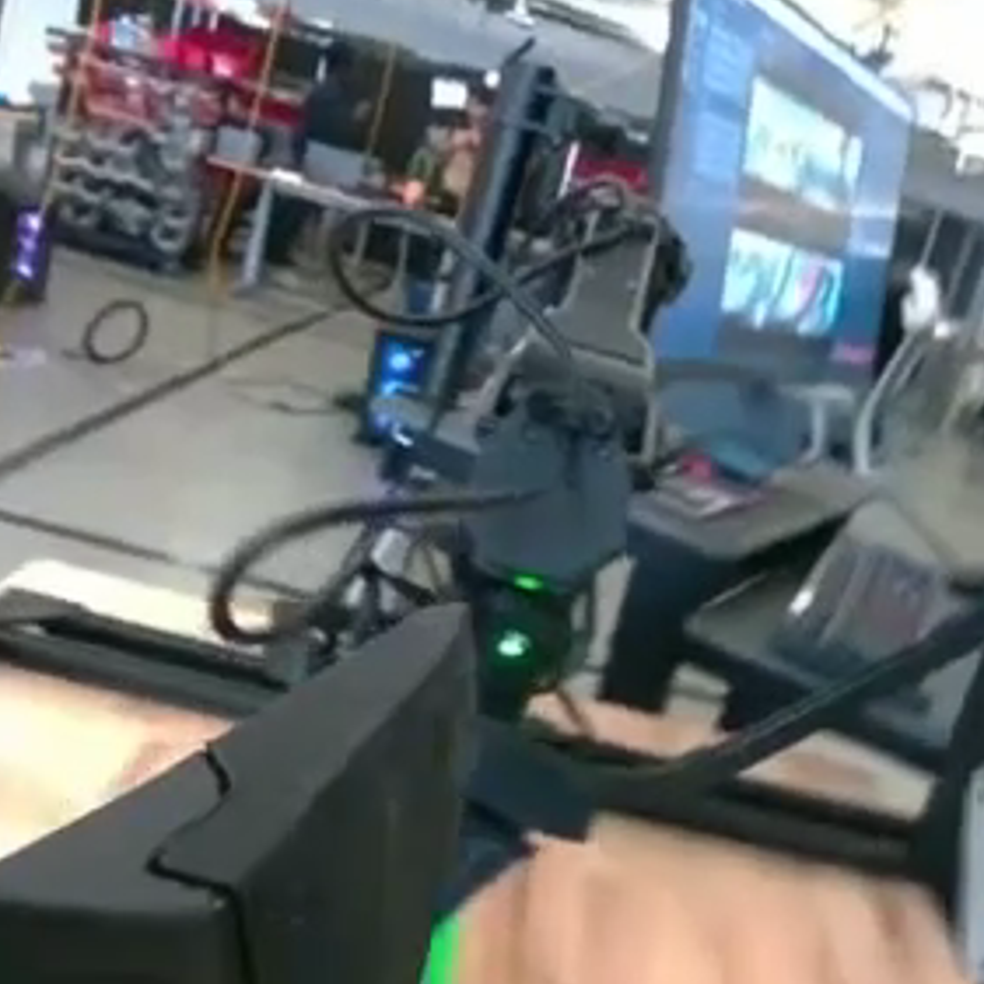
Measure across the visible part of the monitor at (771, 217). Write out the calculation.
Actual size ~ 38.3 cm
Edges: (752, 364), (799, 13)
Size in pixels = sqrt((799 - 752)**2 + (364 - 13)**2) = 354 px
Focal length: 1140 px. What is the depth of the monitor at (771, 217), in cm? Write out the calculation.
Depth = focal length * actual size / size in pixels = 1140 * 38.3 / 354 = 123.3 cm
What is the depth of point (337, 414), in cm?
425.7
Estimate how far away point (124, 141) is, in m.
4.793
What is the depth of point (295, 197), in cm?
498.1
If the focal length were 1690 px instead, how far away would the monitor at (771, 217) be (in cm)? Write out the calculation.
Depth = focal length * actual size / size in pixels = 1690 * 38.3 / 354 = 182.8 cm
